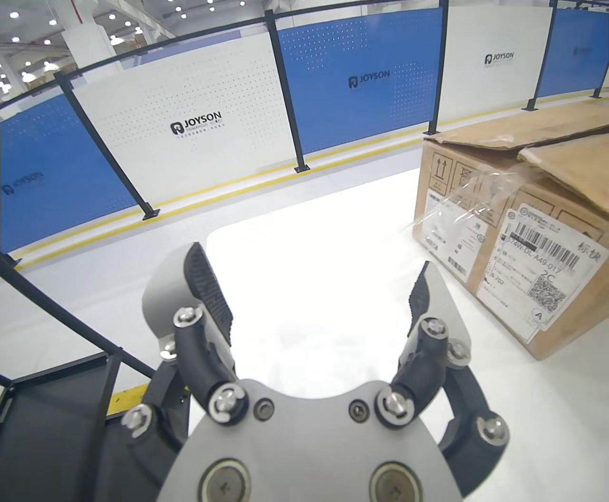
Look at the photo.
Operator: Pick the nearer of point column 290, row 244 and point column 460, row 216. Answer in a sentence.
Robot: That's point column 460, row 216.
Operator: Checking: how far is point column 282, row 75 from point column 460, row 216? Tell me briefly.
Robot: Roughly 2037 millimetres in a straight line.
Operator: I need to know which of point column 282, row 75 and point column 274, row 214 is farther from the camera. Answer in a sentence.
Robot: Point column 282, row 75 lies farther out.
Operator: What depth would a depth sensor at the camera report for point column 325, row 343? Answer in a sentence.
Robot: Its depth is about 282 millimetres.
